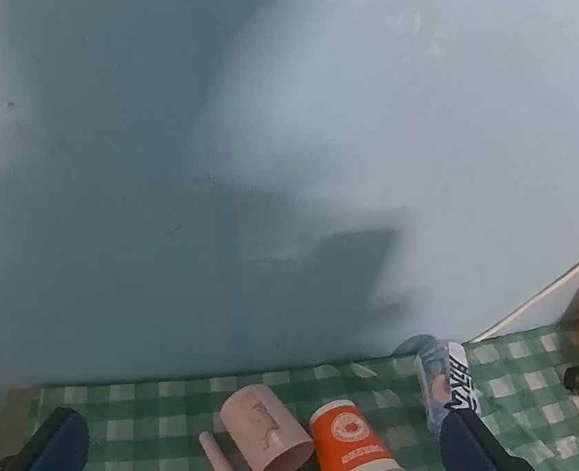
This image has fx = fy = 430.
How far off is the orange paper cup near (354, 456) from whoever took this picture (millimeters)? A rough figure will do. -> I'd say 370 millimeters.
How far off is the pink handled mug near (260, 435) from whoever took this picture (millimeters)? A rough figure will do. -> I'd say 396 millimeters.
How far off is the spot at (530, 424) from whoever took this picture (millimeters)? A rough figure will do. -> I'd say 458 millimeters.
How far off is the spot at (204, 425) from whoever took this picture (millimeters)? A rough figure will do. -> I'd say 470 millimeters.
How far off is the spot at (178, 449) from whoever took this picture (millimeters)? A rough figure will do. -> I'd say 441 millimeters.
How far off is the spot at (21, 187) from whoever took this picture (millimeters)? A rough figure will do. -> I'd say 330 millimeters.
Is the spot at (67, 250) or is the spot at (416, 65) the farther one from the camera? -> The spot at (67, 250).
